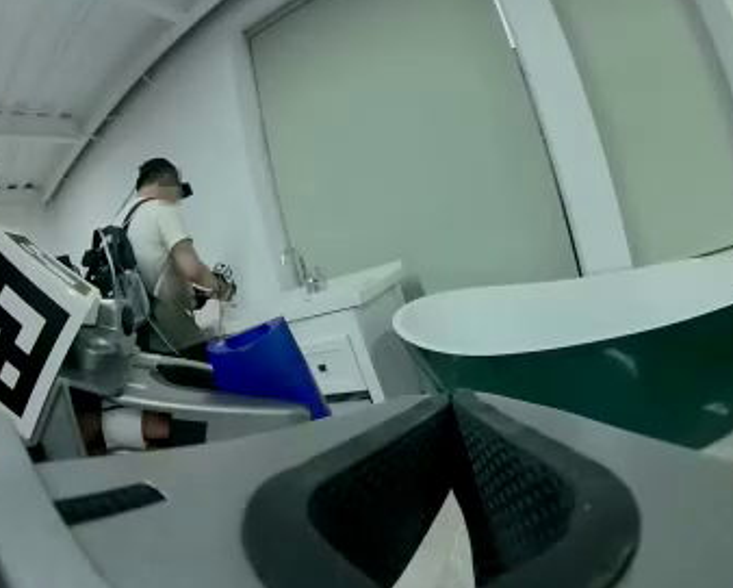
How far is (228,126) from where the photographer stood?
1.817 m

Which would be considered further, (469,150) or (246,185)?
(246,185)

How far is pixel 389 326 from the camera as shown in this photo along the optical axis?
4.372ft

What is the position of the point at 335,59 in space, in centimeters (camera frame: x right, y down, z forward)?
(-23.7, -126.1, 155.1)

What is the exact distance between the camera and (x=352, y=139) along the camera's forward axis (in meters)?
1.620

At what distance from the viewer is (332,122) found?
164.8 cm

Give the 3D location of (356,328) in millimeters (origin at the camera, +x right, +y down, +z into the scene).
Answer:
(-35, 119, 1158)

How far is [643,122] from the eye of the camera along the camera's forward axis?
95.3 cm

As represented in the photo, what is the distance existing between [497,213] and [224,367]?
1429mm

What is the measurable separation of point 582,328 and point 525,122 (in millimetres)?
941

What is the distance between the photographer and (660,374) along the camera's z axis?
620 mm

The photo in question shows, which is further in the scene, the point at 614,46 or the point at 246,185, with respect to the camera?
the point at 246,185

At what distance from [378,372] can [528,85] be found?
1.360 meters

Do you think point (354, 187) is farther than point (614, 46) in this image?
Yes

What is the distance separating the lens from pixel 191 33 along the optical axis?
1.850 m

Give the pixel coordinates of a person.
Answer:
[161,250]

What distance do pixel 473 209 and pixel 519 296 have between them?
0.484 metres

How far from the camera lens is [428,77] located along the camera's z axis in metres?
1.350
